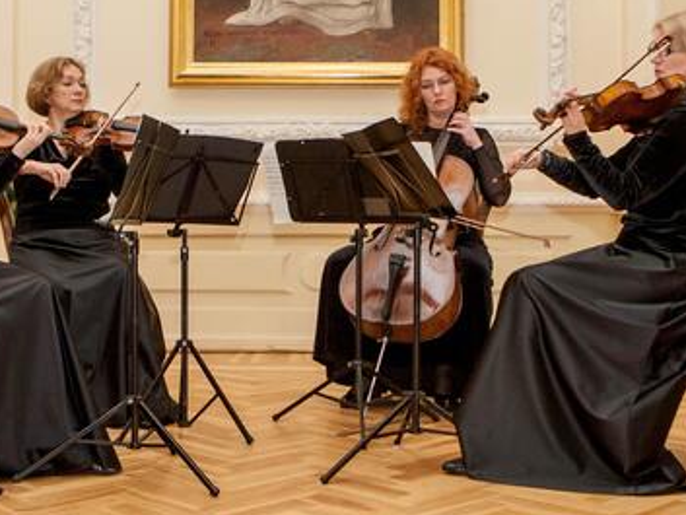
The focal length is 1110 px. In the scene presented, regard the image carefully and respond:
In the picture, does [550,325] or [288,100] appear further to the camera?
[288,100]

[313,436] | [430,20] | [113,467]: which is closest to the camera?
[113,467]

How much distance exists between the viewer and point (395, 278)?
11.7 ft

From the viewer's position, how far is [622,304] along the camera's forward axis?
320 centimetres

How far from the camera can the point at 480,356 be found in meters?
3.25

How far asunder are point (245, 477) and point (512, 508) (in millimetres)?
747

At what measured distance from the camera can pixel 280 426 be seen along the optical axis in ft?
12.6

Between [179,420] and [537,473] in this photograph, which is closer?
[537,473]

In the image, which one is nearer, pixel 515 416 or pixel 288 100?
pixel 515 416

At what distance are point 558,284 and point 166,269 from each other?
2779 mm

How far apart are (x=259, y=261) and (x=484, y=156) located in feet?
5.92

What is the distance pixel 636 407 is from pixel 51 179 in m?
2.02

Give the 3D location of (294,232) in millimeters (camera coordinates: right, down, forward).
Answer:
(-247, -128, 5604)

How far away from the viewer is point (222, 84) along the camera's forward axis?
218 inches

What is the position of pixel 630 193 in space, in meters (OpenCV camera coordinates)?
(0.84, -0.19, 3.32)

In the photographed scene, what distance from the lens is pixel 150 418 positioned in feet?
10.1

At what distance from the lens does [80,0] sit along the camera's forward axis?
5514mm

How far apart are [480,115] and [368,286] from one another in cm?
220

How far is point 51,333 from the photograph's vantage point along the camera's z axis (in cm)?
313

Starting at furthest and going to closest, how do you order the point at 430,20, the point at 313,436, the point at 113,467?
the point at 430,20 > the point at 313,436 > the point at 113,467

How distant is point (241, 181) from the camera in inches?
128

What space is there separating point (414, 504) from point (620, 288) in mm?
873

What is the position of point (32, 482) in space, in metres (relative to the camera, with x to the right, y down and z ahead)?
(-0.85, 0.62, 3.02)
